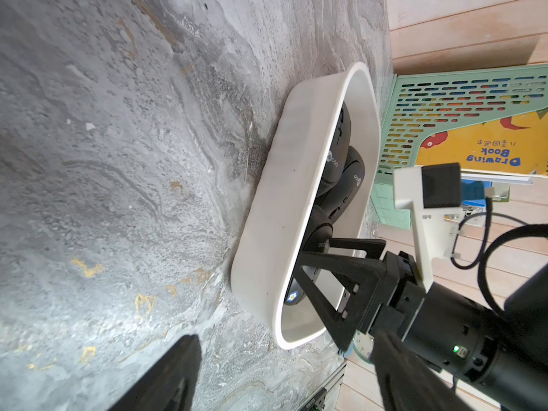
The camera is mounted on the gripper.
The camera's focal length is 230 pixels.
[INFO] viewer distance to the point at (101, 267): 12.9 cm
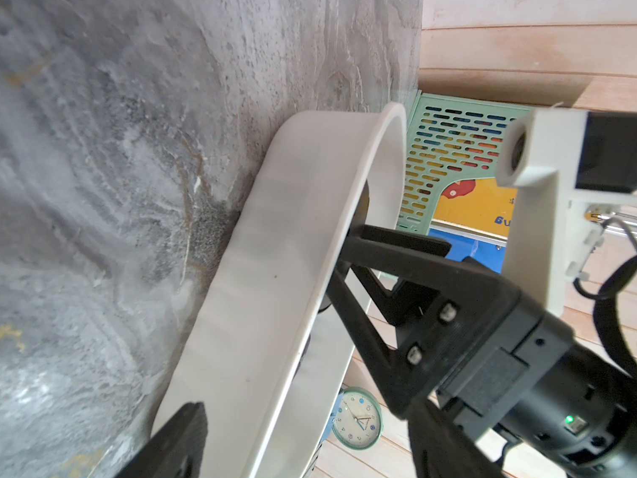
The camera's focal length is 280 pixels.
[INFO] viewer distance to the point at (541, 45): 41.7 cm
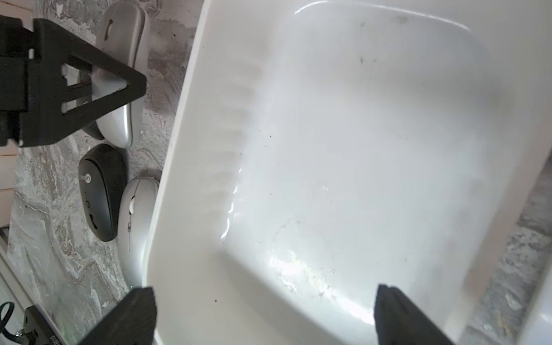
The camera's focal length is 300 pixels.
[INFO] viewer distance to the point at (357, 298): 20.0 cm
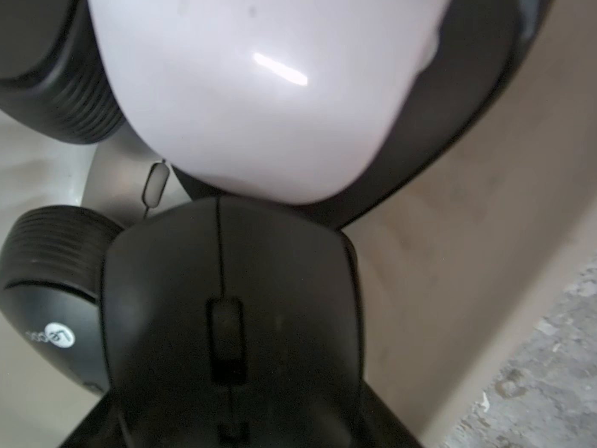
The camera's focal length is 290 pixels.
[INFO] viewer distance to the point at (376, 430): 7.2 cm
